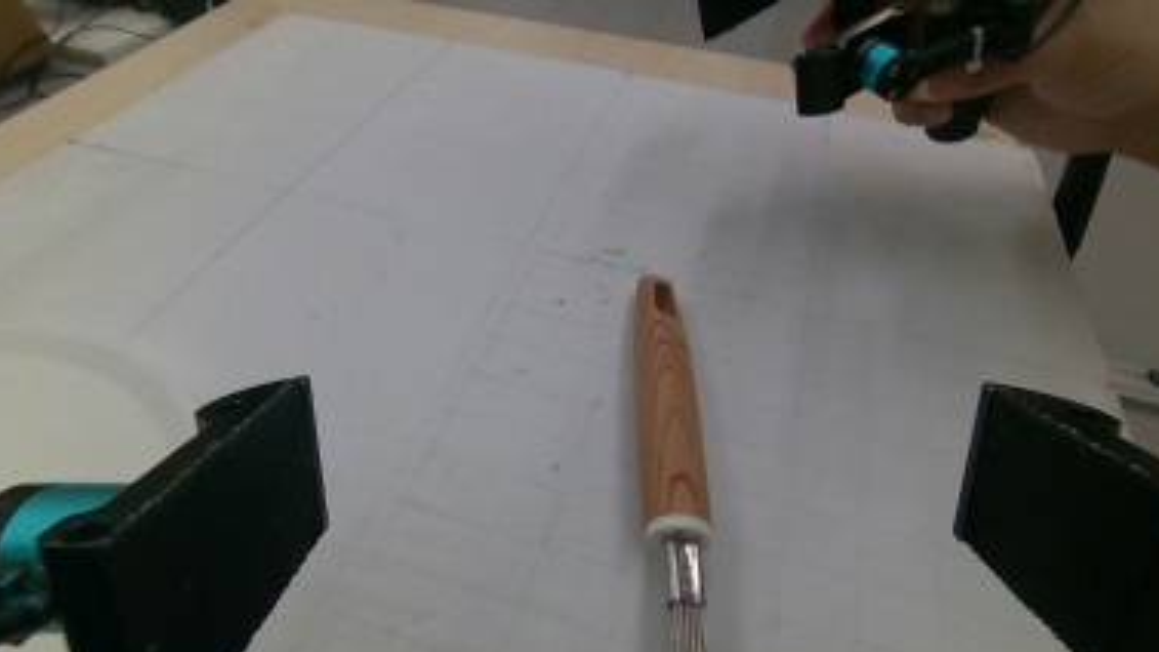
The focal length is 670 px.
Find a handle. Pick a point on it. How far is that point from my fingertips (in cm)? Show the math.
Where the fingertips would meet: at (629, 413), depth ≈ 11.4 cm
Handle: at (674, 469), depth ≈ 20.1 cm
Ahead = object depth - fingertip depth = 20.1 - 11.4 = 8.7 cm
Right of the fingertips ≈ 2.1 cm
Down from the fingertips ≈ 2.2 cm
Distance = √(ahead² + right² + down²) = √(8.7² + 2.1² + 2.2²) = 9.2 cm
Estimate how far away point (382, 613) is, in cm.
18.8
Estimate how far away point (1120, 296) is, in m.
1.041
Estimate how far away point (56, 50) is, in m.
1.745
